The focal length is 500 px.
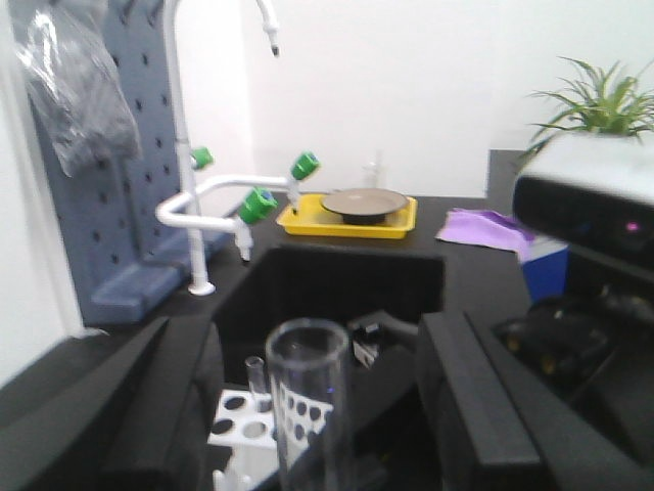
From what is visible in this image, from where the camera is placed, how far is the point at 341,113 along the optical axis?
1431 millimetres

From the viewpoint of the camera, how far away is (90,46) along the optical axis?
2.538ft

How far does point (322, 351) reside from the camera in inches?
7.93

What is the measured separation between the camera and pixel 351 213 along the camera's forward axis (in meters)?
1.21

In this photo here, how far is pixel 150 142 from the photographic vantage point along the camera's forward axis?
991mm

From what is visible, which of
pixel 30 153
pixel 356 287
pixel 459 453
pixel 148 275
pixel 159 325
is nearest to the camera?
pixel 459 453

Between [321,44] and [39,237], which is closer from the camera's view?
[39,237]

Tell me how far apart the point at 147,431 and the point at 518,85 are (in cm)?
202.5

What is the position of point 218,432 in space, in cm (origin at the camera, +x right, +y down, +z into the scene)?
(-9.3, 19.3, 47.3)

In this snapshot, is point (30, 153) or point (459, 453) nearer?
point (459, 453)

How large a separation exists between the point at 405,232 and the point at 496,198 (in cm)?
40.9

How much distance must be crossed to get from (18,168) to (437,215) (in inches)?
37.04

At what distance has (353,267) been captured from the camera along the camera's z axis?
43.72 inches

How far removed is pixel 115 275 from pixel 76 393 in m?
0.88

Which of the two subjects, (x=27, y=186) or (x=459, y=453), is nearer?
(x=459, y=453)

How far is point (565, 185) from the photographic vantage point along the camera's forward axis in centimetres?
13.9

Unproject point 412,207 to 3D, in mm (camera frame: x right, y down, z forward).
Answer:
(242, -45, 1285)

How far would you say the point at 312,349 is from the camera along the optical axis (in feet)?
0.63

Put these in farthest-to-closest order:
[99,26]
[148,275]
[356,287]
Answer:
[356,287], [148,275], [99,26]

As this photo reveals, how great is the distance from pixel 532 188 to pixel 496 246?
1019mm

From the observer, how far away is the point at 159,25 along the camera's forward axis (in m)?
1.00

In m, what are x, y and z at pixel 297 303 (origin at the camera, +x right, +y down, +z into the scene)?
(-0.046, 0.183, 1.171)

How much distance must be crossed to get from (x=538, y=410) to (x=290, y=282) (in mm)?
1087
